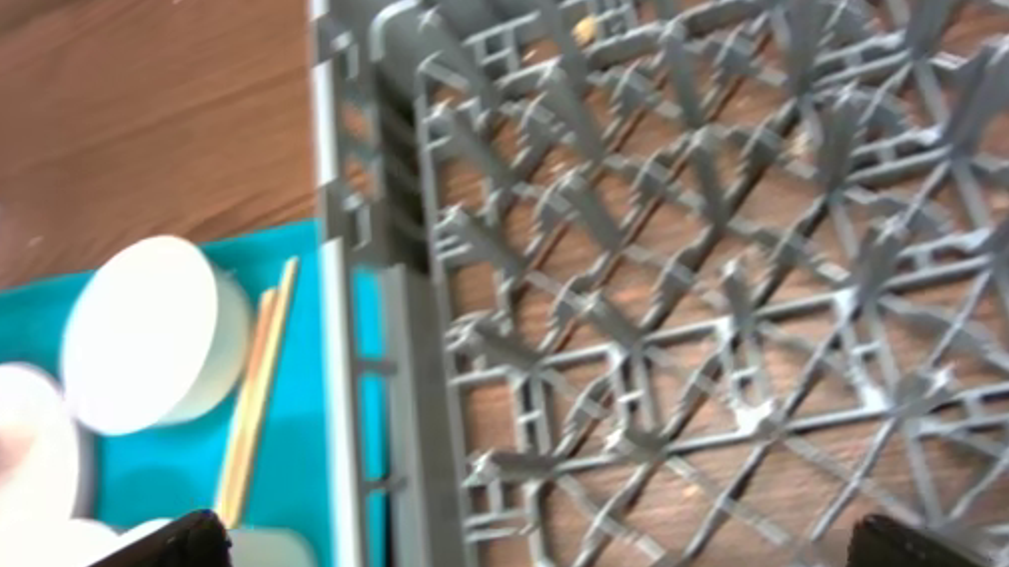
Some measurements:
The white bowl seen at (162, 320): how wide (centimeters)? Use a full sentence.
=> A grasp on the white bowl seen at (162, 320) requires a jaw opening of about 11.9 centimeters.
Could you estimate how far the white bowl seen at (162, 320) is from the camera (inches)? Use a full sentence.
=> From the viewpoint of this photo, the white bowl seen at (162, 320) is 15.7 inches away.
